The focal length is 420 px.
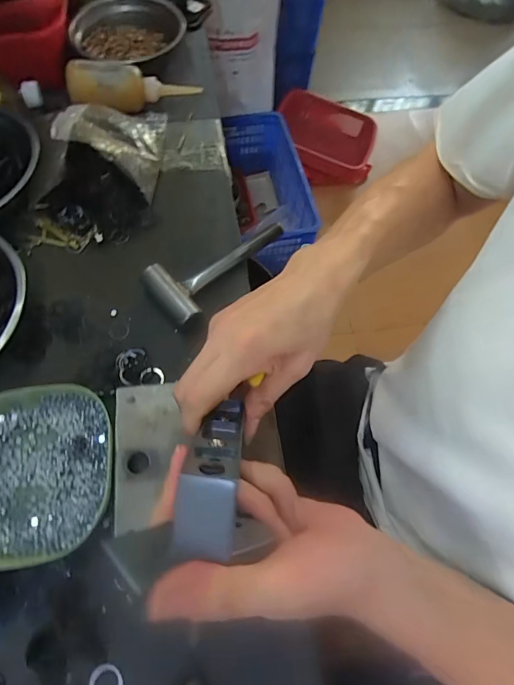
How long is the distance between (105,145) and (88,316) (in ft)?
0.634

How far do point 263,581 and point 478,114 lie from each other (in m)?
0.395

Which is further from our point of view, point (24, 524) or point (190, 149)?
point (190, 149)

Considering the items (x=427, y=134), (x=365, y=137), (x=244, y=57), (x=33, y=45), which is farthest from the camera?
(x=427, y=134)

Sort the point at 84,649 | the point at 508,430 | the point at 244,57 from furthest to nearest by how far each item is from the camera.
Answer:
1. the point at 244,57
2. the point at 84,649
3. the point at 508,430

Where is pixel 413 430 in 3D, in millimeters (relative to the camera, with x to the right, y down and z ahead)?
(144, 82, 397)

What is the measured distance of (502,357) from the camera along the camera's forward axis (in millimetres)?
304

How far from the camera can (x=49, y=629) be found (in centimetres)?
33.5

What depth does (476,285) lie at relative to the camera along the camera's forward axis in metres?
0.337

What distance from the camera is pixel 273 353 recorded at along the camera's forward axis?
29.5 centimetres

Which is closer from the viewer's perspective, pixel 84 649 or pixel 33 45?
pixel 84 649

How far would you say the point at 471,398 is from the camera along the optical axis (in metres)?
0.333

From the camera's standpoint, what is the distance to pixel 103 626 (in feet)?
1.104

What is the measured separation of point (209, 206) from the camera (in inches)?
21.56

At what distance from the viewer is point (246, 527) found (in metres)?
0.233

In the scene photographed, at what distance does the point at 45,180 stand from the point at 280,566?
48.8 centimetres

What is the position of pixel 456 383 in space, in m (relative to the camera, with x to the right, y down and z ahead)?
(0.162, 0.033, 0.350)

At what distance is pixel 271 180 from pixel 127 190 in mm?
1289

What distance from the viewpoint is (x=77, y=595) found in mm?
345

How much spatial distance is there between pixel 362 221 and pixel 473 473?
8.73 inches

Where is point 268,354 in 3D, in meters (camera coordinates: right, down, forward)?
(0.007, 0.008, 0.293)

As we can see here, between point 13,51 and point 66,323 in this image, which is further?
point 13,51

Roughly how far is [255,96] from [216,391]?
1418mm
